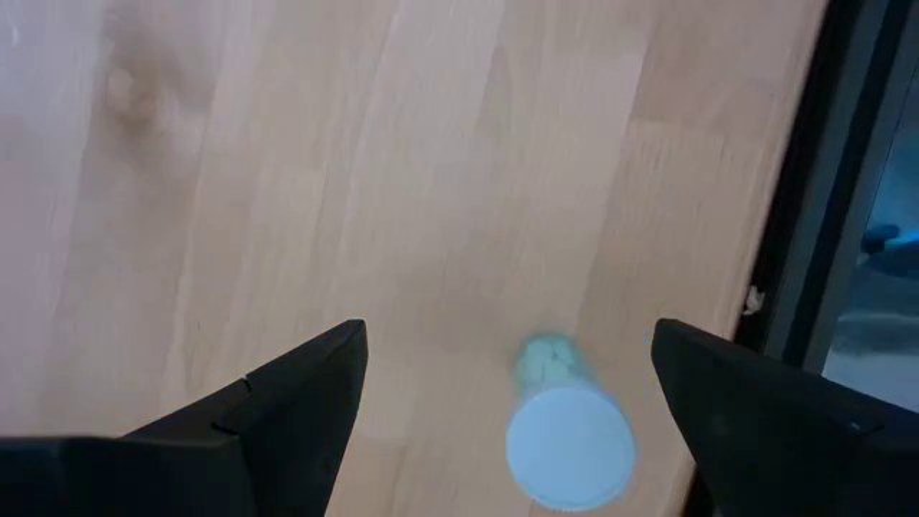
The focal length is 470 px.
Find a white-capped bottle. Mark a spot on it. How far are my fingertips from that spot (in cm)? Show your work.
Where the fingertips would meet: at (506, 344), depth ~ 11.0 cm
White-capped bottle: at (567, 431), depth ~ 9.5 cm
Forward = object depth - fingertip depth = 9.5 - 11.0 = -1.5 cm
Right of the fingertips ~ 1.1 cm
Down from the fingertips ~ 1.5 cm
Total distance = sqrt(forward**2 + right**2 + down**2) = sqrt((-1.5)**2 + 1.1**2 + 1.5**2) = 2.4 cm
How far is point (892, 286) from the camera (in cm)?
14.5
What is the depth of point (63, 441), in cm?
3.6
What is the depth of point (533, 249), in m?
0.16
